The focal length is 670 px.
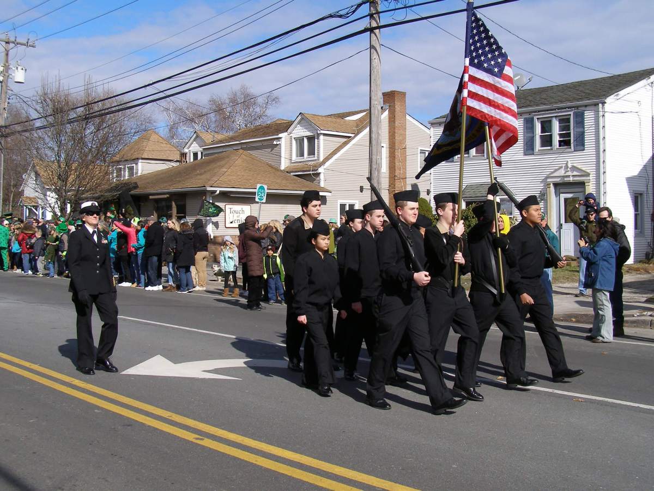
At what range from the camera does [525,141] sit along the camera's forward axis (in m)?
26.9

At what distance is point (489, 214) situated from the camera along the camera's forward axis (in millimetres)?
6852

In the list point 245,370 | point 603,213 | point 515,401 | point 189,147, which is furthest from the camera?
point 189,147

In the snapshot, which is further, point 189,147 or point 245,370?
point 189,147

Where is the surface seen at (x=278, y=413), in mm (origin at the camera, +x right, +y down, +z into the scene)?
(-449, 1567, 6285)

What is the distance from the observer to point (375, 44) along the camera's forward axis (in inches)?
613

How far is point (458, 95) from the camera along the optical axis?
8.48 m

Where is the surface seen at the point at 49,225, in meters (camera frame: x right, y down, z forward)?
(-10.18, -0.73, 24.78)

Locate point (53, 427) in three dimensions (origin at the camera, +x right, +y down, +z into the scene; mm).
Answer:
(-2361, 1570, 5828)

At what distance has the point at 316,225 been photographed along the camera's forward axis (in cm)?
725

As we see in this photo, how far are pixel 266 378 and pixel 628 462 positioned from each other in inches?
157

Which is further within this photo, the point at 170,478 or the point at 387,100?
the point at 387,100

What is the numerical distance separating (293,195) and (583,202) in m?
19.7

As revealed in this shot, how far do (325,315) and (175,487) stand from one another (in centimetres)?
313

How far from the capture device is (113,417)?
6.11 meters

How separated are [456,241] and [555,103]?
71.1ft

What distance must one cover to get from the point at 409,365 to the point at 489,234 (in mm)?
2295

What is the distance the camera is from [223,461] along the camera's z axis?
5.00 meters

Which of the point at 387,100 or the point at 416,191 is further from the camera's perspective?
the point at 387,100

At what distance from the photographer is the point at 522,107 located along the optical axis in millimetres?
26594

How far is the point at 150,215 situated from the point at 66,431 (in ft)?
92.6

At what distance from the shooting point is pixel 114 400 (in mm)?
6672

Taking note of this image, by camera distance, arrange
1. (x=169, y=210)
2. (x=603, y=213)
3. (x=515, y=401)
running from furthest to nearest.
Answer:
(x=169, y=210)
(x=603, y=213)
(x=515, y=401)
